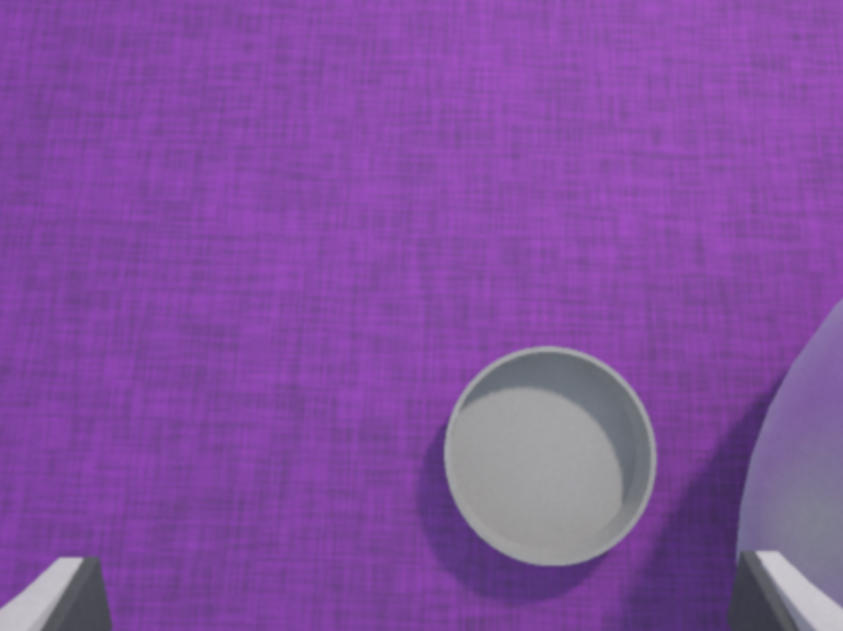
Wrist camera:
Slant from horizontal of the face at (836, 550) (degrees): 90
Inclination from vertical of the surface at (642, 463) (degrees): 6
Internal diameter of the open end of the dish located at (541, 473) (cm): 5.5
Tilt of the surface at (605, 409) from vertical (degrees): 90
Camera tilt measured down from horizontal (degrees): 82
